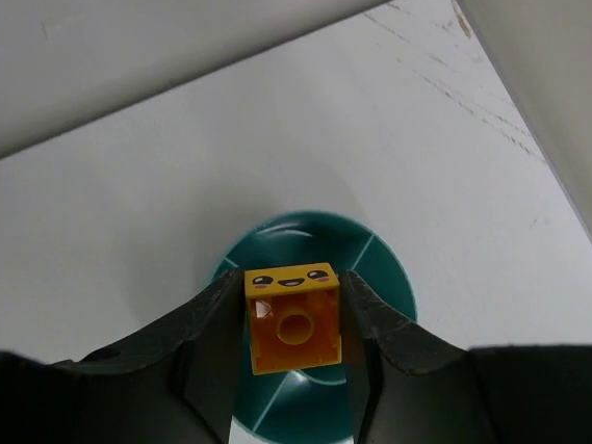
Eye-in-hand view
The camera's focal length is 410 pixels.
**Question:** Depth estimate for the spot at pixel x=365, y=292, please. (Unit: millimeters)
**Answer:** 115 millimetres.

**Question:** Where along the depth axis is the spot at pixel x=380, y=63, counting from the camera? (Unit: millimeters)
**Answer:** 421 millimetres.

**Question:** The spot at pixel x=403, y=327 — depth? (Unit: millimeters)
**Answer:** 88 millimetres.

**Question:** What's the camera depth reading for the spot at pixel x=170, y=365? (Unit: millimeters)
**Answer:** 68 millimetres.

